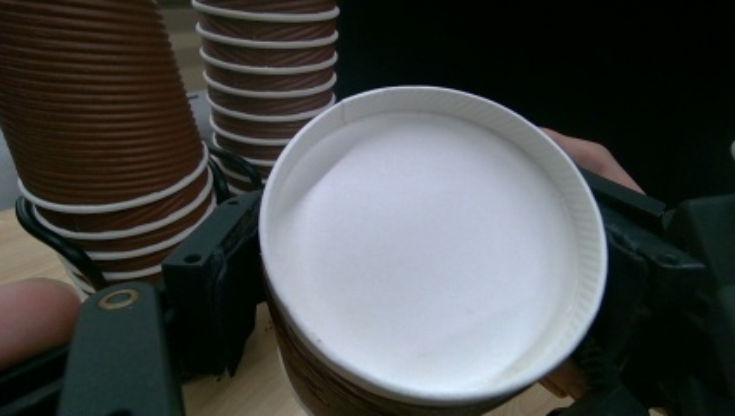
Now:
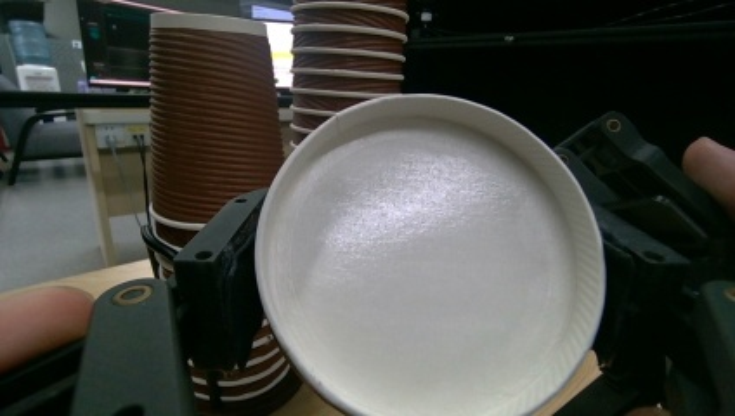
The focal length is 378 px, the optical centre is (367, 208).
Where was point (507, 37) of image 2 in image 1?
out of view
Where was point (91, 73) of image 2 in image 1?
out of view
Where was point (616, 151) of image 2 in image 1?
moved
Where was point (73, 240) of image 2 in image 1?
out of view
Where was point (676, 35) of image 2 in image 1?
out of view
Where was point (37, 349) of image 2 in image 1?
on the gripper
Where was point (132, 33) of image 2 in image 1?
out of view
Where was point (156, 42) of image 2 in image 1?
out of view
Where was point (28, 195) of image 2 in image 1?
out of view
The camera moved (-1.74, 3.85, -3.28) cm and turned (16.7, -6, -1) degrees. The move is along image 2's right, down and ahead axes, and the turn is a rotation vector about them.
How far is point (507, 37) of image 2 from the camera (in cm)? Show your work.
Same point in image 1: out of view, so can't triangulate
Depth by eye ~ 107.3 cm
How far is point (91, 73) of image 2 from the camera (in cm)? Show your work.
Same point in image 1: out of view, so can't triangulate
Depth by eye ~ 154.9 cm
